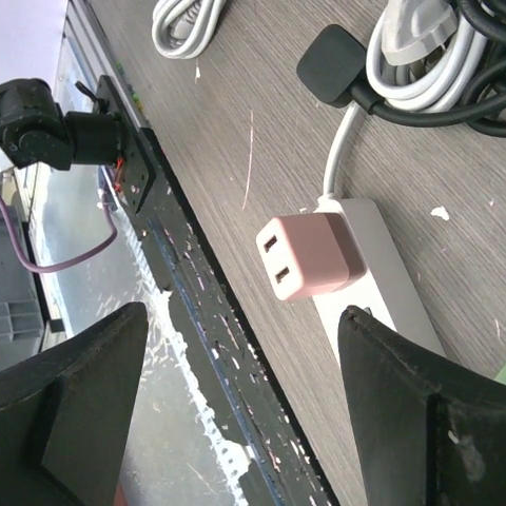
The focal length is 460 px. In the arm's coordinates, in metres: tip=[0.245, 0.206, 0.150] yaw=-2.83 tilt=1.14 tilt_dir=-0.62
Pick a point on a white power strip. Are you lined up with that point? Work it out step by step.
White power strip: pixel (383, 292)
Going straight down, the gripper lands at: (456, 283)
Gap right in the image ≈ -0.026 m
Gap up in the image ≈ -0.005 m
Image right, in the arm's axes = (cos(yaw), sin(yaw)) = (cos(-2.83), sin(-2.83)) = (-0.952, -0.307)
Image up, in the arm's axes = (-sin(yaw), cos(yaw)) = (0.307, -0.952)
Move = gap right × image right + gap up × image up = -0.026 × (-0.952, -0.307) + (-0.005) × (0.307, -0.952) = (0.023, 0.013) m
Goal = tip + move = (0.245, 0.206) + (0.023, 0.013) = (0.268, 0.219) m
Length of the move = √(0.023² + 0.013²) = 0.026 m
Lined up (within 0.02 m)? 0.026 ≥ 0.02, so no
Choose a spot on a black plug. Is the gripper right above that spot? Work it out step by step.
Black plug: pixel (333, 60)
Going straight down, the gripper lands at: (456, 283)
Gap right in the image ≈ -0.051 m
Gap up in the image ≈ 0.118 m
Image right, in the arm's axes = (cos(yaw), sin(yaw)) = (cos(-2.83), sin(-2.83)) = (-0.952, -0.307)
Image up, in the arm's axes = (-sin(yaw), cos(yaw)) = (0.307, -0.952)
Move = gap right × image right + gap up × image up = -0.051 × (-0.952, -0.307) + 0.118 × (0.307, -0.952) = (0.085, -0.097) m
Goal = tip + move = (0.245, 0.206) + (0.085, -0.097) = (0.330, 0.109) m
Length of the move = √(0.085² + (-0.097)²) = 0.129 m
Lined up (within 0.02 m)? 0.129 ≥ 0.02, so no
